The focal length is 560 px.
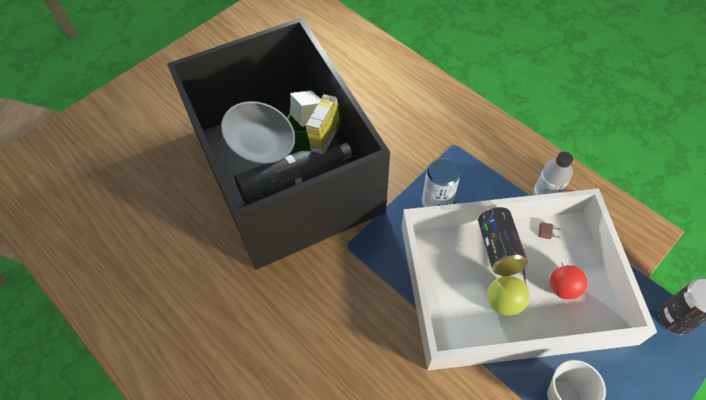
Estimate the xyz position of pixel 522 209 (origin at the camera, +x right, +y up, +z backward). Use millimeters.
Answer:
(348, -20, -1154)

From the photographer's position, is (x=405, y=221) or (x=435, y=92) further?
(x=435, y=92)

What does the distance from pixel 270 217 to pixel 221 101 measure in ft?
1.314

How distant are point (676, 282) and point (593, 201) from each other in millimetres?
892

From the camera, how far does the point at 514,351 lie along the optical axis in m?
0.985

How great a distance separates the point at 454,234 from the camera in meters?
1.172

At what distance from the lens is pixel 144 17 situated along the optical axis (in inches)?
97.89

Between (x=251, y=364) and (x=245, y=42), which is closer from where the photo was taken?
(x=251, y=364)

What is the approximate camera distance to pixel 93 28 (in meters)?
2.456

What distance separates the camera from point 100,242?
118.1 centimetres

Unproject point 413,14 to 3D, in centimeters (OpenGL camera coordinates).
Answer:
(26.5, 81.4, -246.8)

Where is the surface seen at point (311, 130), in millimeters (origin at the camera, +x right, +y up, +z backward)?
(-77, 130, -1051)

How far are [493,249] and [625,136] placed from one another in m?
1.350

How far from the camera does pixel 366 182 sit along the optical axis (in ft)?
3.500

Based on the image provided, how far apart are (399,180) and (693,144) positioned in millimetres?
1432

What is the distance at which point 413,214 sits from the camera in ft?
3.671

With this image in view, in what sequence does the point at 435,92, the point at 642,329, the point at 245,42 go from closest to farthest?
the point at 642,329
the point at 245,42
the point at 435,92

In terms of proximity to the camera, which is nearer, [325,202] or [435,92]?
[325,202]

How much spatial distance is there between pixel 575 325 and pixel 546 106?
4.308ft

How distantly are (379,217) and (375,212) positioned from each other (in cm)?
2.0

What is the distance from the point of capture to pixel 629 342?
1023 mm

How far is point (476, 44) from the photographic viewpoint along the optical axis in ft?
7.764

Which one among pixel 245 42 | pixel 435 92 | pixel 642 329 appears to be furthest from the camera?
pixel 435 92
